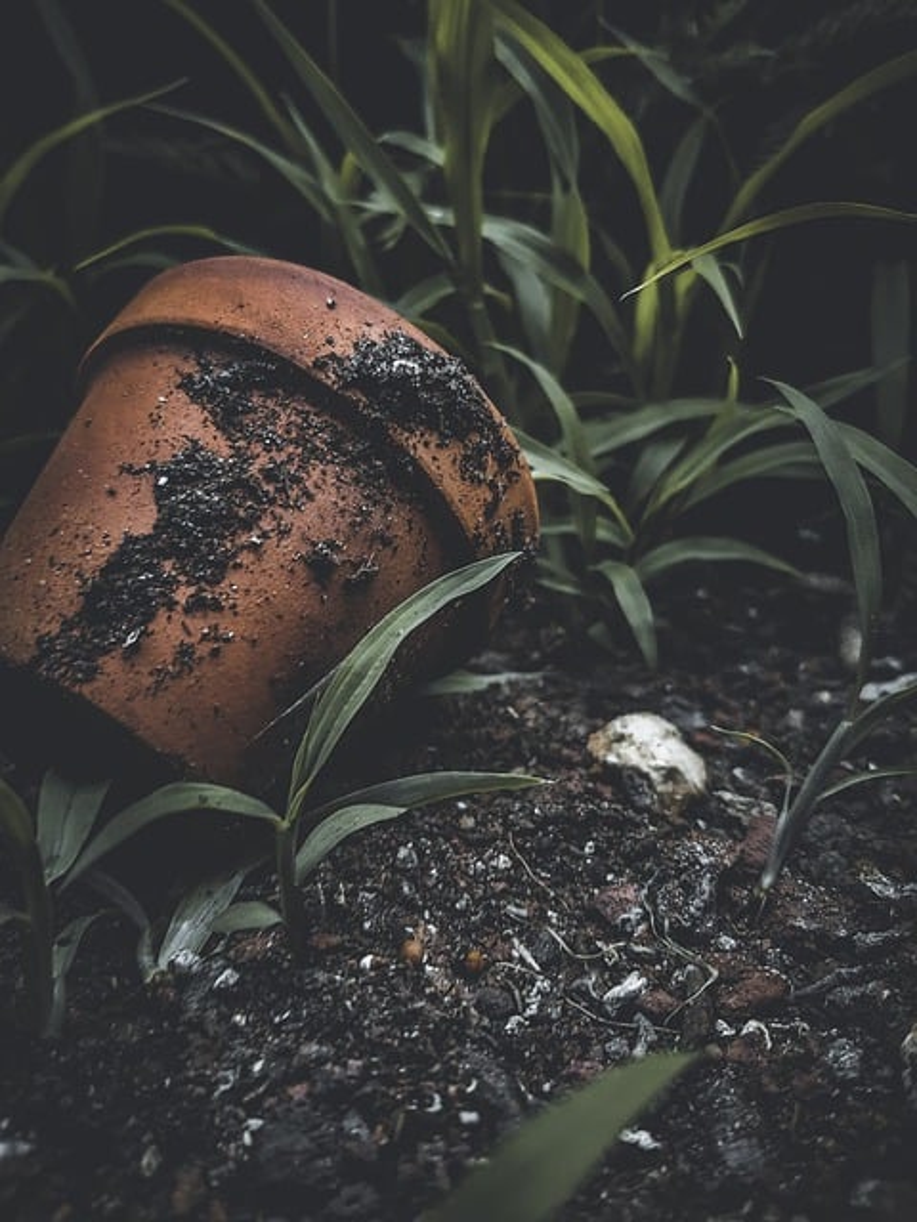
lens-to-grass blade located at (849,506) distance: 35.4 cm
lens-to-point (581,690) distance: 42.6 cm
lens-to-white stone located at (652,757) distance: 39.0 cm
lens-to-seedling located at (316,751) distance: 33.1 cm
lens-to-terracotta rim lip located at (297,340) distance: 35.2 cm
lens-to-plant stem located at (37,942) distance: 30.9 cm
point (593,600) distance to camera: 44.2 cm
